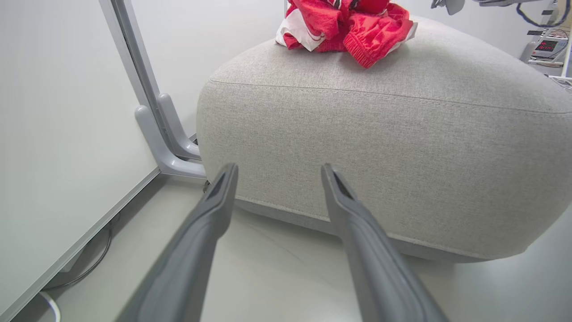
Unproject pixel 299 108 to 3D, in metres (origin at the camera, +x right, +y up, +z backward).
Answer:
(0.021, 0.061, -0.292)

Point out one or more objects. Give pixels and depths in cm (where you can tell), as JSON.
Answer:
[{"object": "dark cable", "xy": [96, 264]}, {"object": "curved foot bracket", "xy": [167, 152], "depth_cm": 58.9}]

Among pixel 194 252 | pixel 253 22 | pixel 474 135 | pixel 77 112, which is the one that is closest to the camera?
pixel 194 252

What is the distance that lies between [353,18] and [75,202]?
1.848ft

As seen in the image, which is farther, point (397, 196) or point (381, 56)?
point (397, 196)

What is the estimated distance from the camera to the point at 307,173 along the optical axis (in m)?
0.326

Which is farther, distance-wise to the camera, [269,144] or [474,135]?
[269,144]

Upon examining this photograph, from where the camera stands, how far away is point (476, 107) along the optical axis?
232 millimetres

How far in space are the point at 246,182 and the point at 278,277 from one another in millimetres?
195

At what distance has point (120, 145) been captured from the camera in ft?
1.533

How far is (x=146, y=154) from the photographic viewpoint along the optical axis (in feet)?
1.769

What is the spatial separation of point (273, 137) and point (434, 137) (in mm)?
200

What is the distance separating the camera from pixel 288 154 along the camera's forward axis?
0.321 m

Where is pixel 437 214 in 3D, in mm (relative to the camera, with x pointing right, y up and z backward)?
(206, -81, -286)

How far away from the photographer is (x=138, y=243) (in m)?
0.487

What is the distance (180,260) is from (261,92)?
277 millimetres

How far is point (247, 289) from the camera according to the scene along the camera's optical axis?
15.69 inches

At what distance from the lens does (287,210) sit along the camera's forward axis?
393 millimetres
